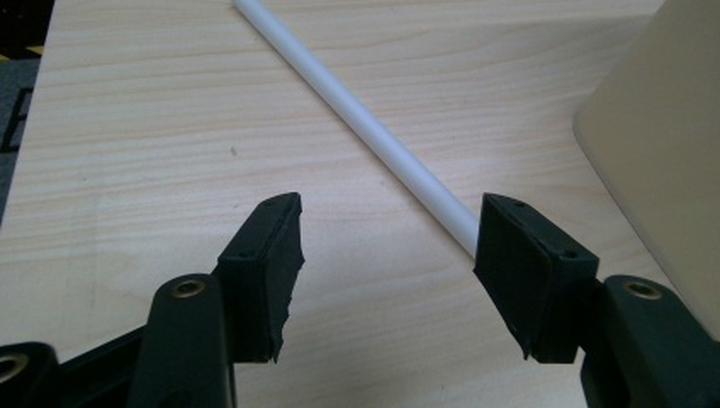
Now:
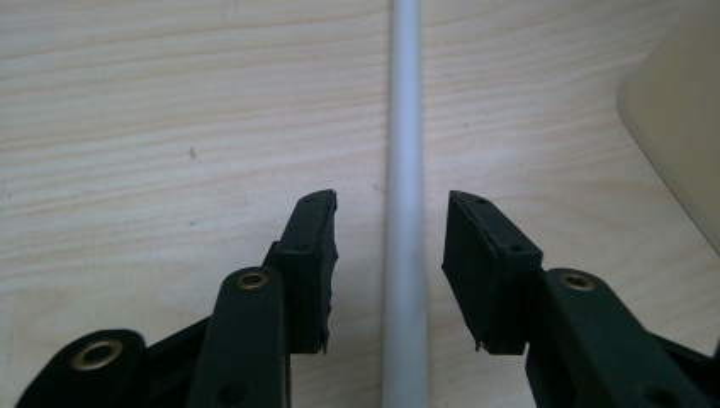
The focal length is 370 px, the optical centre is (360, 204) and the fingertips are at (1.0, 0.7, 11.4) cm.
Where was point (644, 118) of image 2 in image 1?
[591, 138]
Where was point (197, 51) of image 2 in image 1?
[234, 69]
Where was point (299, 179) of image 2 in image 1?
[321, 174]
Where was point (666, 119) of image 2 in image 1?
[606, 139]
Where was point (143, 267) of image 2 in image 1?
[196, 239]
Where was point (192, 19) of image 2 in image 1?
[229, 41]
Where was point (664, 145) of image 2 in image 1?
[606, 159]
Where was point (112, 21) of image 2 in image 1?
[162, 40]
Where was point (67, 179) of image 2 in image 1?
[131, 167]
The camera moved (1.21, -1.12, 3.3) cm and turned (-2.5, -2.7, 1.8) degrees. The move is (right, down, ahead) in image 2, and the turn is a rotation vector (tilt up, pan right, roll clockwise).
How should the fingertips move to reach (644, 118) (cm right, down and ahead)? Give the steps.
Match in image 1: (591, 138)
Lens distortion: small
Without the rotation = (591, 138) rotated by (2.5, 2.7, -1.8) degrees = (616, 111)
Parallax in x = 616 - 644 = -28 px
Pixels from centre = 616 - 360 = 256 px
Depth = (focal length * move right - pixels from centre * move ahead) / parallax = (370 * 1.21 - 256 * 3.3) / (-28) = (447.7 - 844.8) / (-28) = -397.1 / (-28) = 14.2 cm
Right of the camera = (x - centre x) * depth / focal length = (644 - 360) * 14.2 / 370 = 10.9 cm
Down from the camera = (y - centre y) * depth / focal length = (118 - 204) * 14.2 / 370 = -3.3 cm
From the fingertips = (right, down, depth) - fingertips = (10.9, -3.3, 14.2) - (1.0, 0.7, 11.4) = (9.9, -4.0, 2.8) cm
Would the fingertips close on that exact spot? no
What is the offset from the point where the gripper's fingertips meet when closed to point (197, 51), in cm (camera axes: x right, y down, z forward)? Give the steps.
Match in image 1: (234, 69)
Lens distortion: small
Without the rotation = (234, 69) rotated by (2.5, 2.7, -1.8) degrees = (247, 56)
Parallax in x = 247 - 197 = 50 px
Pixels from centre = 247 - 360 = -113 px
Depth = (focal length * move right - pixels from centre * move ahead) / parallax = (370 * 1.21 - (-113) * 3.3) / 50 = (447.7 - (-372.9)) / 50 = 820.6 / 50 = 16.4 cm
Right of the camera = (x - centre x) * depth / focal length = (197 - 360) * 16.4 / 370 = -7.2 cm
Down from the camera = (y - centre y) * depth / focal length = (51 - 204) * 16.4 / 370 = -6.8 cm
From the fingertips = (right, down, depth) - fingertips = (-7.2, -6.8, 16.4) - (1.0, 0.7, 11.4) = (-8.2, -7.5, 5.0) cm
Would the fingertips close on that exact spot? no
